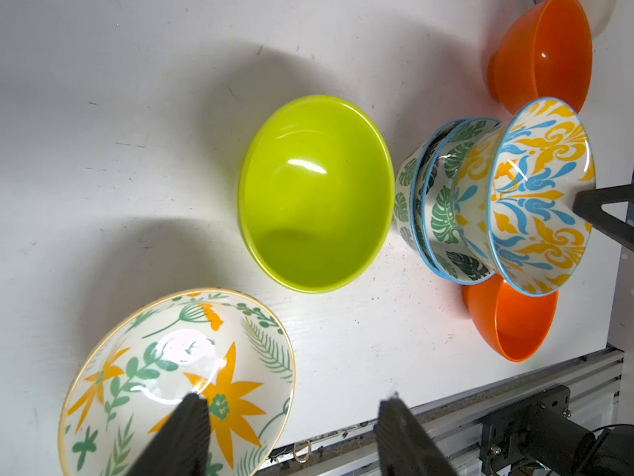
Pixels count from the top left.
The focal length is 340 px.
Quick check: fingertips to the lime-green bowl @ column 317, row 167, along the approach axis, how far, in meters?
0.172 meters
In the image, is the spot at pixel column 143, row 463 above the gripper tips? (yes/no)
No
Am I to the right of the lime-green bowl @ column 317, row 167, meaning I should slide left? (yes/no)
No
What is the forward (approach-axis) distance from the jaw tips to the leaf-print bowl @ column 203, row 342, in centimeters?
10.6 centimeters
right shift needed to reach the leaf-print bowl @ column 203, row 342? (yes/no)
No
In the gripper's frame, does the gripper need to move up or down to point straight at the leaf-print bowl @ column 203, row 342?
Down
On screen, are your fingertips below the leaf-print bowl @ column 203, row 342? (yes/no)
Yes
